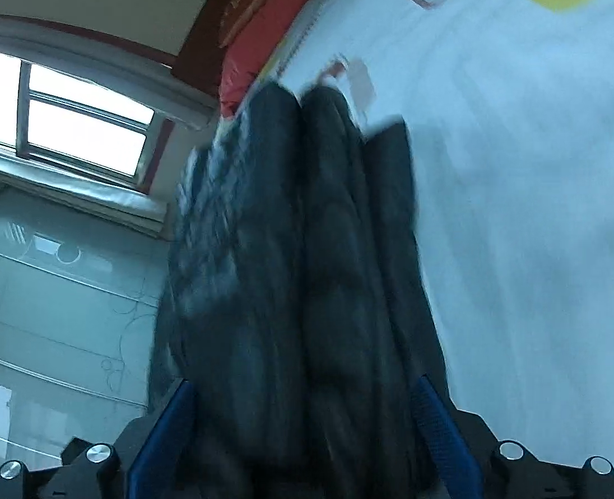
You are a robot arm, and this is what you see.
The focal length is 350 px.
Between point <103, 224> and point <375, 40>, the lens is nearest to point <375, 40>.
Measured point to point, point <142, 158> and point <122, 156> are 0.5 feet apart.
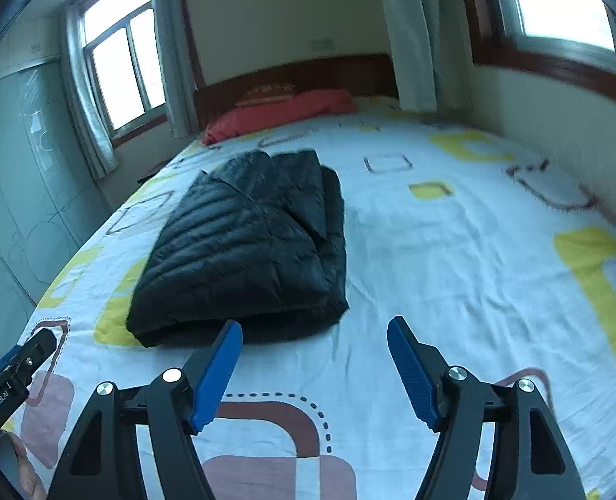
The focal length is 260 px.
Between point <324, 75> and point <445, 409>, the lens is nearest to point <445, 409>.
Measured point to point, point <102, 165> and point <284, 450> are 8.5 feet apart.
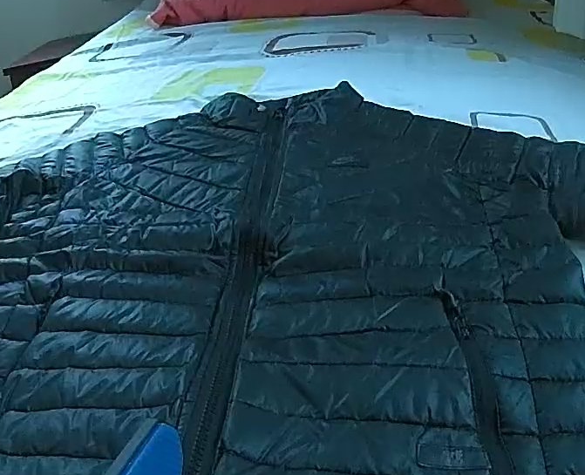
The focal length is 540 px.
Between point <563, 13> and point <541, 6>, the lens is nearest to point <563, 13>.
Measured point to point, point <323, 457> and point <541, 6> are 5.5 feet apart.
